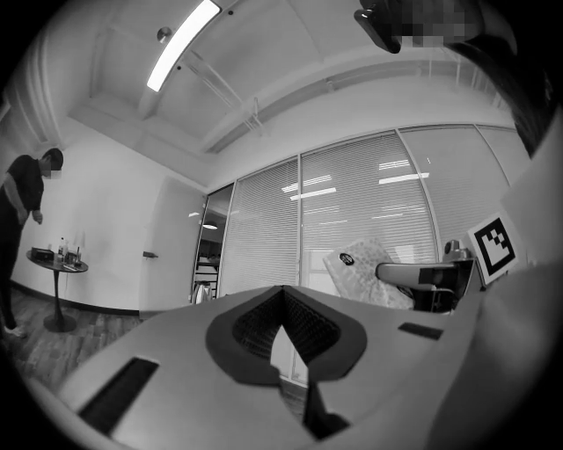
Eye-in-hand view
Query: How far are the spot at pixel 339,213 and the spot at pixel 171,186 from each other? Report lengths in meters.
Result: Going straight from the spot at pixel 339,213 to the spot at pixel 171,186 covers 2.58 metres.
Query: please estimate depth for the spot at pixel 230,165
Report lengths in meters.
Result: In camera coordinates, the spot at pixel 230,165 has a depth of 2.30 metres.
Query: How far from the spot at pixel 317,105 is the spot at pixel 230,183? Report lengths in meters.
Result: From the spot at pixel 230,183 to the spot at pixel 317,105 it is 1.91 metres.
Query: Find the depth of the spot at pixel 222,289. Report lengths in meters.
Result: The camera sees the spot at pixel 222,289 at a depth of 1.52 metres.
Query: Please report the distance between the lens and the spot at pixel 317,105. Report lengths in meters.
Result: From the lens, the spot at pixel 317,105 is about 1.64 metres away.
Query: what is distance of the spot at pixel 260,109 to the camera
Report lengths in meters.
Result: The distance from the camera to the spot at pixel 260,109 is 1.77 metres.
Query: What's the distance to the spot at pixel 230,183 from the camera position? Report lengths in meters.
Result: The range from the camera to the spot at pixel 230,183 is 2.10 metres.
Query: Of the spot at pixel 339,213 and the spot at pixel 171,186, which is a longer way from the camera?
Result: Of the spot at pixel 339,213 and the spot at pixel 171,186, the one farther from the camera is the spot at pixel 171,186.
